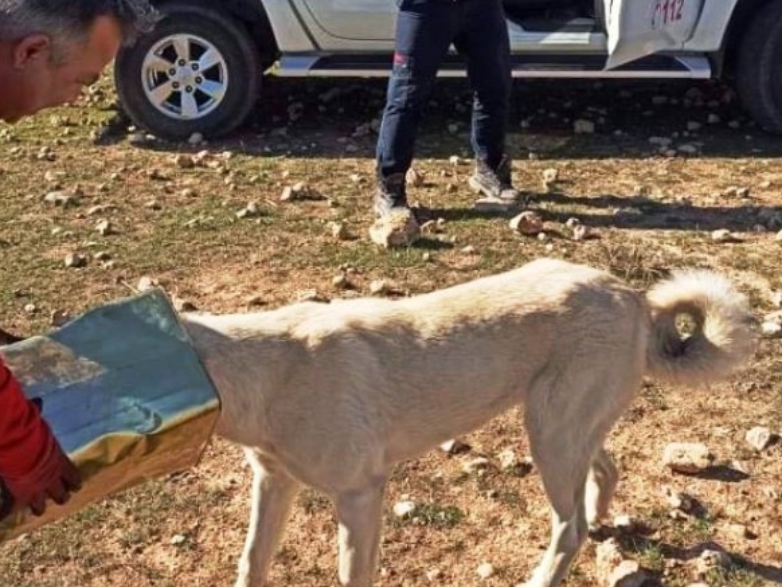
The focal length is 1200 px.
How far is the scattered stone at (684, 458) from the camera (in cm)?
438.7
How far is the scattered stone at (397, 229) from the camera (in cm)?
628.1
